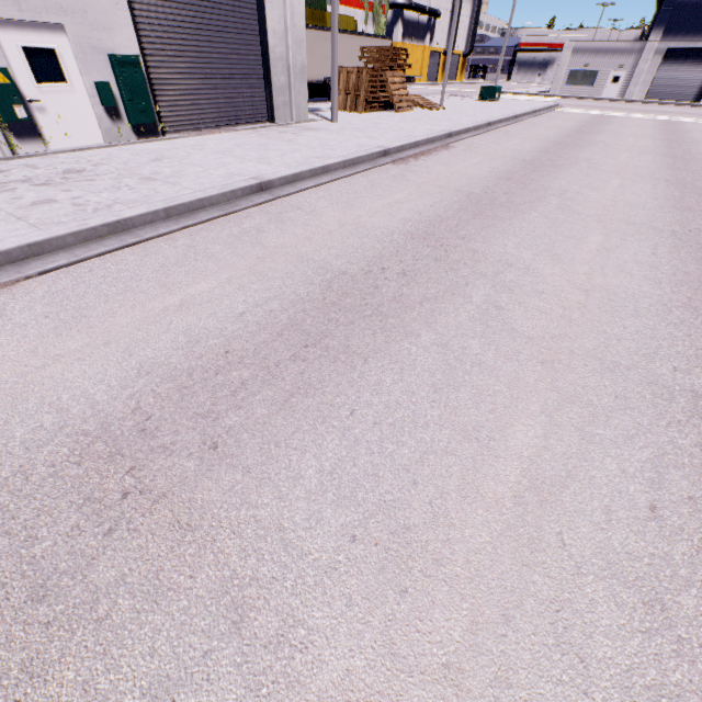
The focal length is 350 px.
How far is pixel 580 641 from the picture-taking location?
170 cm

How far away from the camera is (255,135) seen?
37.6 feet

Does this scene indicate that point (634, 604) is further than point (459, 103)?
No

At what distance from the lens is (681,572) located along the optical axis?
195 centimetres

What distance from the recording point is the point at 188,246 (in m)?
5.14

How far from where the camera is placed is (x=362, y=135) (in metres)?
12.2

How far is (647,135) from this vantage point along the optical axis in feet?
55.2

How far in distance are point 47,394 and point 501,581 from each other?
349cm

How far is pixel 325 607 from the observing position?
1.77 meters

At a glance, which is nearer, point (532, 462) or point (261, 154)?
point (532, 462)

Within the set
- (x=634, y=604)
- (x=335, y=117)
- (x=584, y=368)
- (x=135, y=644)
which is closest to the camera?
(x=135, y=644)

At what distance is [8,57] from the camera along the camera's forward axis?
7922 mm

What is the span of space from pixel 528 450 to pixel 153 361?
319 centimetres

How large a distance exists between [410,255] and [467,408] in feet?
9.75

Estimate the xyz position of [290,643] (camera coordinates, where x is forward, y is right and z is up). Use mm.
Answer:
(1656, -287, -1379)

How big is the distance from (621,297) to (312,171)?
6.66 metres

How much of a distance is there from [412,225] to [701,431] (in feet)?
15.4

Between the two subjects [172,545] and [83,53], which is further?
[83,53]

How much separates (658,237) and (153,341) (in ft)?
26.0

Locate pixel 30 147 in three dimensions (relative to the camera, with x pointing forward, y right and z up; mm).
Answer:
(8711, -7962, 5050)

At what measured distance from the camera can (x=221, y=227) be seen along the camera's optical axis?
5754 mm

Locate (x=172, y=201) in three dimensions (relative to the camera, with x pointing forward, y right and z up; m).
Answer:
(5.81, -2.95, 2.48)

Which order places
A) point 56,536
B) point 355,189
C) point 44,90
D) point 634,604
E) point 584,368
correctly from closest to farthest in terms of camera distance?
point 634,604 → point 56,536 → point 584,368 → point 355,189 → point 44,90
